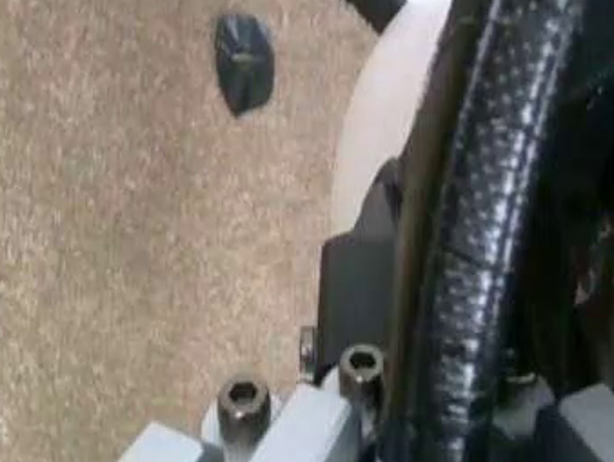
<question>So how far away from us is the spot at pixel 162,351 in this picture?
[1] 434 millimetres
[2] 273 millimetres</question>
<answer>[1]</answer>
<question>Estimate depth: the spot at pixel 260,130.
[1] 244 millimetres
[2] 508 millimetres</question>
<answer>[2]</answer>
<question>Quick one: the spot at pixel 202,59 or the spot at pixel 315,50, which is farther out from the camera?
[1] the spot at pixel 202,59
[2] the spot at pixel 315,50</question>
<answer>[2]</answer>
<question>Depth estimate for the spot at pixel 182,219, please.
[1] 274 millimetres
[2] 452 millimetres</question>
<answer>[2]</answer>
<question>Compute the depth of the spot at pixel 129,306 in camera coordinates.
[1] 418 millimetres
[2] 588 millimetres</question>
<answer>[1]</answer>
